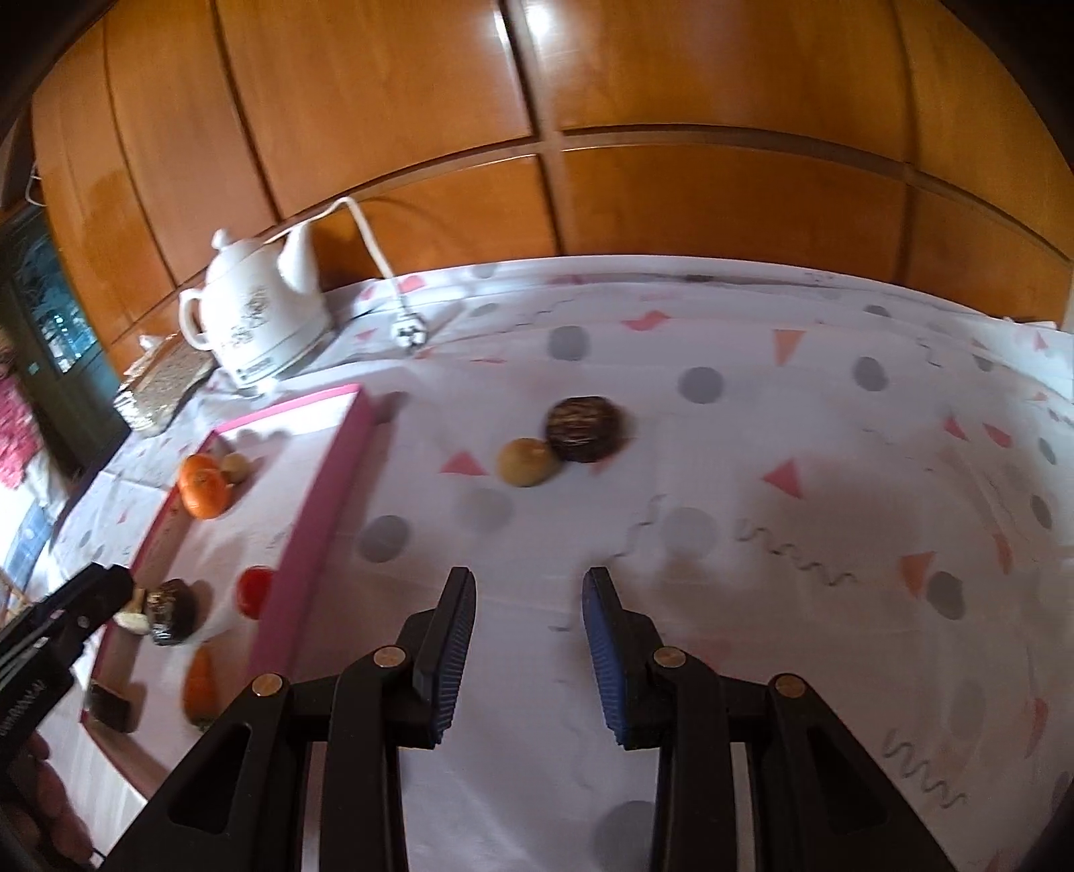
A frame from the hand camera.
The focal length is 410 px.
<question>In the camera image, which one lacks the other on its right side: the small yellow fruit @ x=527, y=461 or the red tomato @ x=255, y=579?</question>
<answer>the small yellow fruit</answer>
<question>Turned a quarter turn clockwise, would the small yellow fruit @ x=527, y=461 sit above the red tomato @ x=255, y=579 in the picture?</question>
<answer>no</answer>
